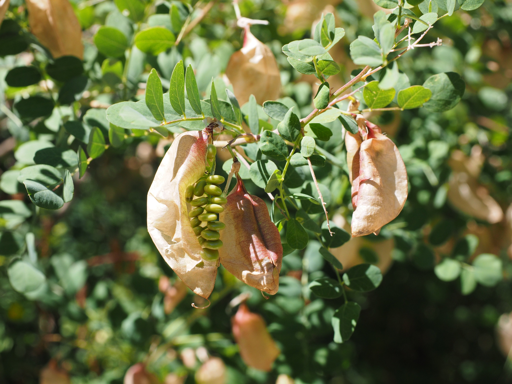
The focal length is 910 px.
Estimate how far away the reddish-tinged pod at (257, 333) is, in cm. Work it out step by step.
Opposite edges: (238, 309), (270, 370)
Physical size ~ 3.5 cm
Apparent size = sqrt((270 - 238)**2 + (370 - 309)**2) = 69 px
Depth = focal length * physical size / apparent size = 910 * 3.5 / 69 = 46.2 cm
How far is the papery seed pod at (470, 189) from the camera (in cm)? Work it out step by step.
Opposite edges: (457, 149), (480, 219)
Physical size ~ 4.5 cm
Apparent size = sqrt((480 - 457)**2 + (219 - 149)**2) = 74 px
Depth = focal length * physical size / apparent size = 910 * 4.5 / 74 = 55.3 cm
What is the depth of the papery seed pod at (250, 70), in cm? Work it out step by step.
Opposite edges: (245, 27), (276, 99)
Physical size ~ 3.4 cm
Apparent size = sqrt((276 - 245)**2 + (99 - 27)**2) = 78 px
Depth = focal length * physical size / apparent size = 910 * 3.4 / 78 = 39.7 cm
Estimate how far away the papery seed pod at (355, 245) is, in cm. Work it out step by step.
Opposite edges: (329, 249), (393, 248)
Physical size ~ 3.2 cm
Apparent size = sqrt((393 - 329)**2 + (249 - 248)**2) = 64 px
Depth = focal length * physical size / apparent size = 910 * 3.2 / 64 = 45.5 cm
